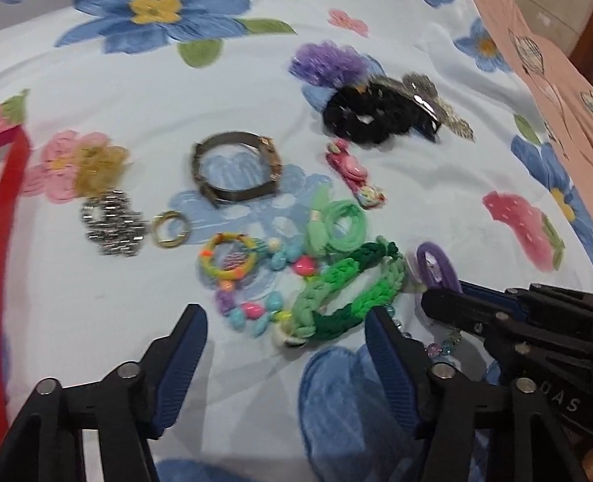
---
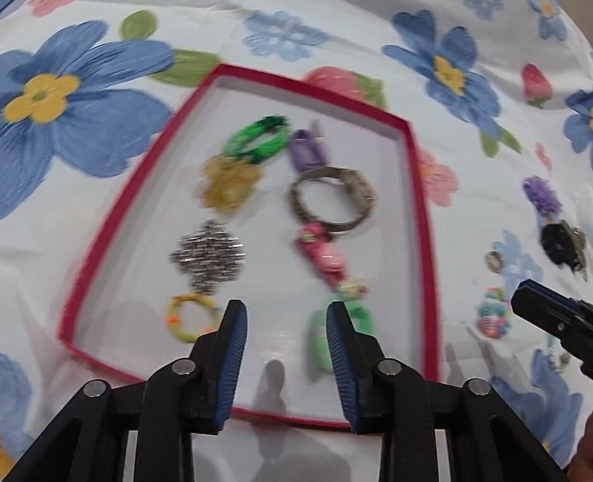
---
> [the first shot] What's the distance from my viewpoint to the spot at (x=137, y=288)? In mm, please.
146 mm
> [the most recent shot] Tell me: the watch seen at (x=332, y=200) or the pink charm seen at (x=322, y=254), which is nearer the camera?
the pink charm
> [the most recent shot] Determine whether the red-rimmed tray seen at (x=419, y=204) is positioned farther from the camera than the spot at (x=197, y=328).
yes
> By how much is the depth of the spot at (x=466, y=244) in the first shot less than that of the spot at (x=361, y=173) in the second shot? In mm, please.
67 mm
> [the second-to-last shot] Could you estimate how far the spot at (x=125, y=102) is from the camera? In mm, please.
217 mm
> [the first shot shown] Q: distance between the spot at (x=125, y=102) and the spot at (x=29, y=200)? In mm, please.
119 mm
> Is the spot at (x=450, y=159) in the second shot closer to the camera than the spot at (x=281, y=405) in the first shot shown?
no
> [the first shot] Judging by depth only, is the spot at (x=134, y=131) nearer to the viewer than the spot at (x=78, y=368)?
no
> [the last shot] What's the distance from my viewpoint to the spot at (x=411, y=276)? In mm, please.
222 mm
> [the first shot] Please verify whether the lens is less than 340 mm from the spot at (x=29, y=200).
yes
